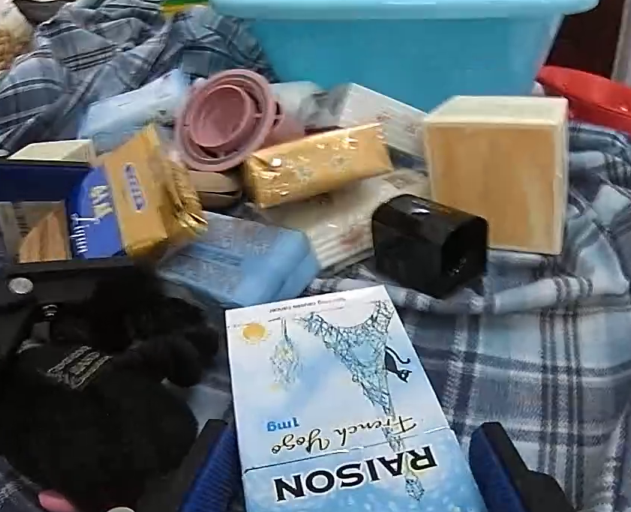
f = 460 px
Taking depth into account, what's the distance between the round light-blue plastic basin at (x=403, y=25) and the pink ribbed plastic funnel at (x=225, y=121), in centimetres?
About 11cm apart.
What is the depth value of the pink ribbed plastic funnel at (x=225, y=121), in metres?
The pink ribbed plastic funnel at (x=225, y=121) sits about 0.22m away.
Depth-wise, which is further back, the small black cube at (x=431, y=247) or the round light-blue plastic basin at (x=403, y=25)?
The round light-blue plastic basin, it's more distant.
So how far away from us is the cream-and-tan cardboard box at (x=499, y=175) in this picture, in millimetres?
Depth: 173mm.
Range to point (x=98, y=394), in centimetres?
11cm from the camera.
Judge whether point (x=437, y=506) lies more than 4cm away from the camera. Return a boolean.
True
